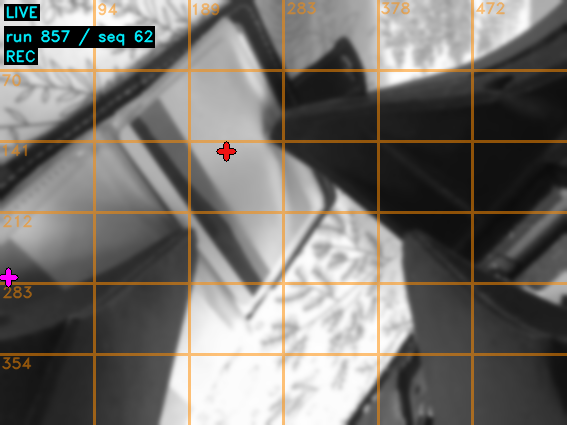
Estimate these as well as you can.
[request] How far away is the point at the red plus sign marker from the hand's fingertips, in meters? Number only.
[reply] 0.040
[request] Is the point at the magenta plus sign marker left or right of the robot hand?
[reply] left
